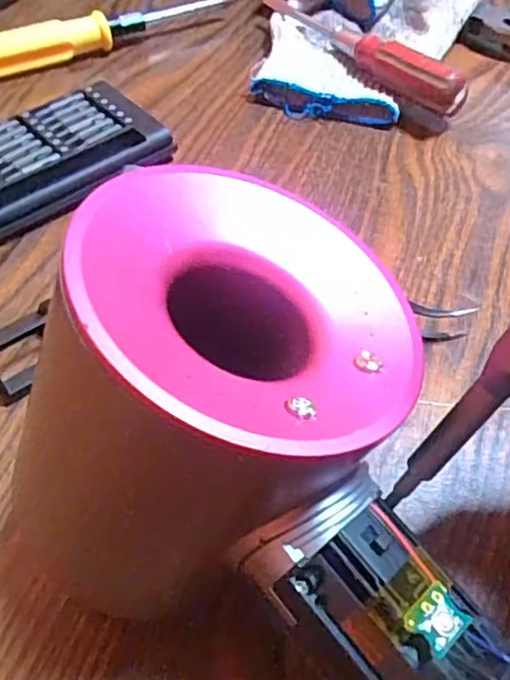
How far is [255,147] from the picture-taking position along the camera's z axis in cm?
33.1

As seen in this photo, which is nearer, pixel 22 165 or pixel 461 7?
pixel 22 165

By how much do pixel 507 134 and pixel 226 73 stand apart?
158mm

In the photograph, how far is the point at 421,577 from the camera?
137mm

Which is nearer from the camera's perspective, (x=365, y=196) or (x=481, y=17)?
(x=365, y=196)

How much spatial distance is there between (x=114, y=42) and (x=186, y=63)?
1.67 inches

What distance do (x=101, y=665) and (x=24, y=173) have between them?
20.6 centimetres

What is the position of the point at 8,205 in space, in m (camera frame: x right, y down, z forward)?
(-0.107, -0.059, 0.286)

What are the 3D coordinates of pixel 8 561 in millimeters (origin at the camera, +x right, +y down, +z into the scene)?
(-75, 67, 200)

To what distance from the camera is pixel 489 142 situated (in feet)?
1.124

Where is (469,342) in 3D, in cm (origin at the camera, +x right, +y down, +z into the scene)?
(8.6, 0.1, 26.2)

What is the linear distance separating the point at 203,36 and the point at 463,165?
0.180m

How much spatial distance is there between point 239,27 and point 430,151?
0.154 m

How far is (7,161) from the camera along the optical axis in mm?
297

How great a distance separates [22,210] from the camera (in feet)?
0.947

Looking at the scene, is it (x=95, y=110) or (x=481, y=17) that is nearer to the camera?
(x=95, y=110)

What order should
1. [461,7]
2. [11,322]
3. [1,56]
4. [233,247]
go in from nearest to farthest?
1. [233,247]
2. [11,322]
3. [1,56]
4. [461,7]

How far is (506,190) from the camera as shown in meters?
0.320

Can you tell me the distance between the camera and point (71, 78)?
365 millimetres

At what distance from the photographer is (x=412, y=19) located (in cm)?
38.6

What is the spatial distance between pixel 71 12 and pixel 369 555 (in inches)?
15.58

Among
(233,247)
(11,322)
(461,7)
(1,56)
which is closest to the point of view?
(233,247)

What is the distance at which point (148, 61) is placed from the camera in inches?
14.88
